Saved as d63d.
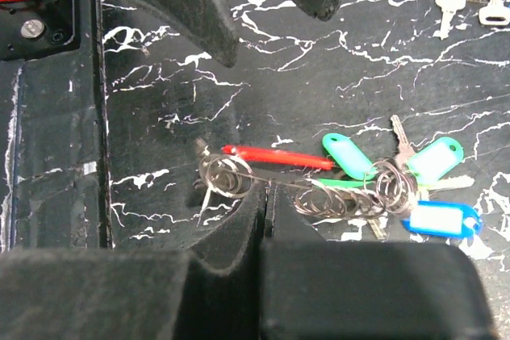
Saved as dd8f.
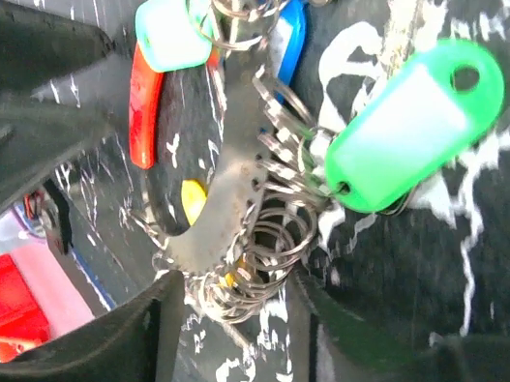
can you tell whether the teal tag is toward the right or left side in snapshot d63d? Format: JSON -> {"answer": "right"}
